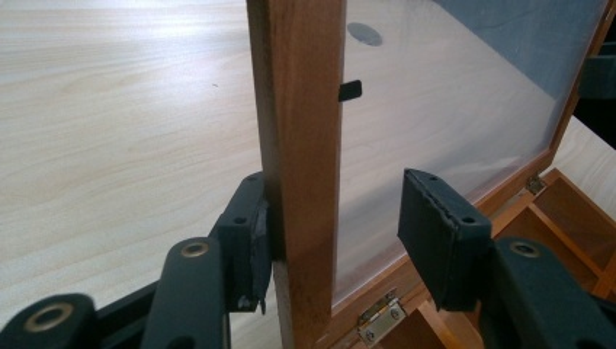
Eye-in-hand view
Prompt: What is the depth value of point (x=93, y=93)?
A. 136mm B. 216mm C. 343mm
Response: B

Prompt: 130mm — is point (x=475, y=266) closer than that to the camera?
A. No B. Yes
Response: B

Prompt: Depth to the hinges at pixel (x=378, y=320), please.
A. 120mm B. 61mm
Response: A

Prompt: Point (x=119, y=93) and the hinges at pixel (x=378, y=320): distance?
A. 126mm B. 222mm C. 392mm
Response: B

